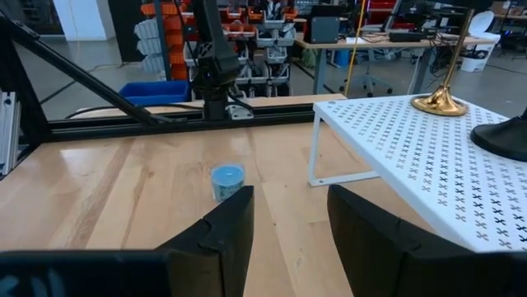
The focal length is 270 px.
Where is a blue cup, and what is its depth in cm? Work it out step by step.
Location: (226, 179)
Edge pixels: (211, 185), (243, 180)
Span in pixels = sqrt((243 - 211)**2 + (185 - 180)**2) = 32 px
Physical span ~ 4.8 cm
Distance = focal length * physical span / span in pixels = 270 * 4.8 / 32 = 40.5 cm
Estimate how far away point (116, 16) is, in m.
3.62
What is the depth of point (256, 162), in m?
0.49
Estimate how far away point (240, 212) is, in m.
0.08
